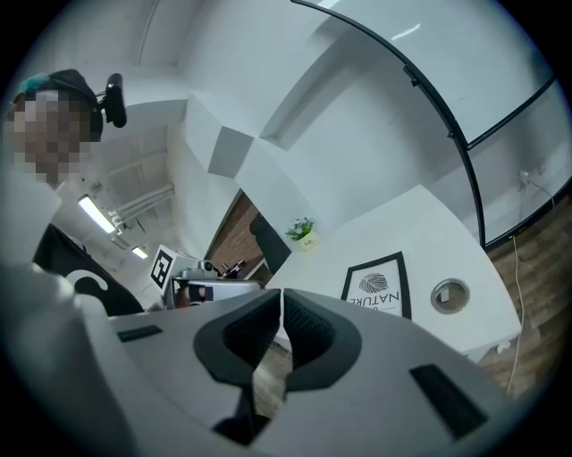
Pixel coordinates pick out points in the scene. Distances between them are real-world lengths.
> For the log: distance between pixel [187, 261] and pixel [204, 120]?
It comes to 93.5 centimetres.
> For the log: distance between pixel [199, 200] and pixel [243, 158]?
It comes to 123.9 centimetres.
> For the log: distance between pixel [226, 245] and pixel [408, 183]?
It comes to 240.9 centimetres.
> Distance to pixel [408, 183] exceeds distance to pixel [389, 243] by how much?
By about 22.4 centimetres.
